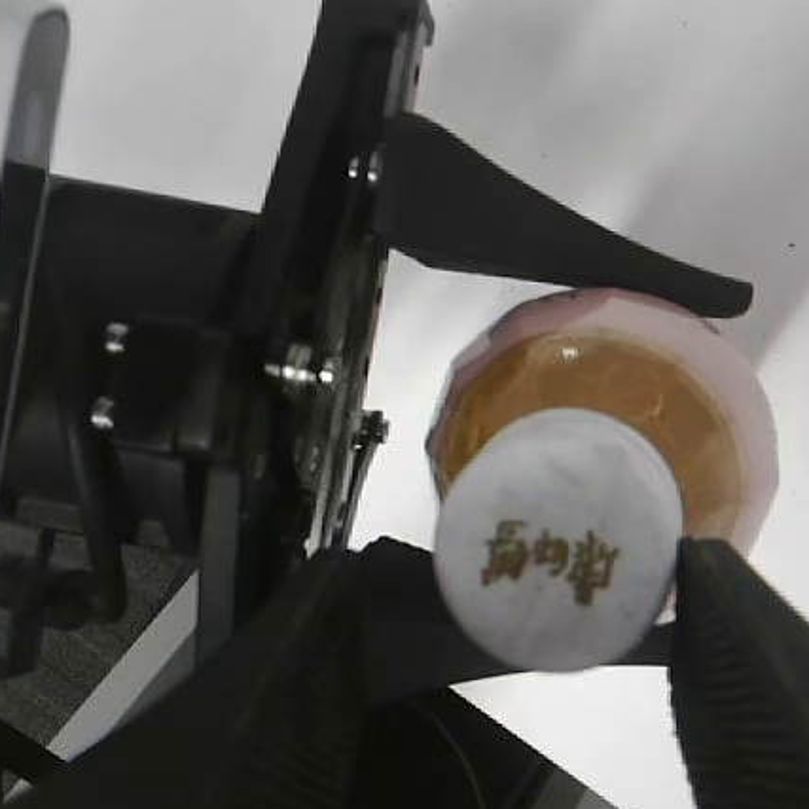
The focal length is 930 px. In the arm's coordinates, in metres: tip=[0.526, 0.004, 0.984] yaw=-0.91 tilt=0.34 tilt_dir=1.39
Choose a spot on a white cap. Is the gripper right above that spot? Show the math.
White cap: at (561, 539)
Spot straight below the gripper: (517, 615)
Gap right in the image ~ 0.008 m
Gap up in the image ~ 0.013 m
Image right, in the arm's axes = (cos(yaw), sin(yaw)) = (cos(-0.91), sin(-0.91)) = (0.614, -0.790)
Image up, in the arm's axes = (-sin(yaw), cos(yaw)) = (0.790, 0.614)
Move = gap right * image right + gap up * image up = 0.008 * (0.614, -0.790) + 0.013 * (0.790, 0.614) = (0.015, 0.002) m
Target = tip + move = (0.526, 0.004) + (0.015, 0.002) = (0.541, 0.006) m
Length of the move = sqrt(0.015**2 + 0.002**2) = 0.015 m
Lined up (within 0.02 m)? 0.015 < 0.02, so yes
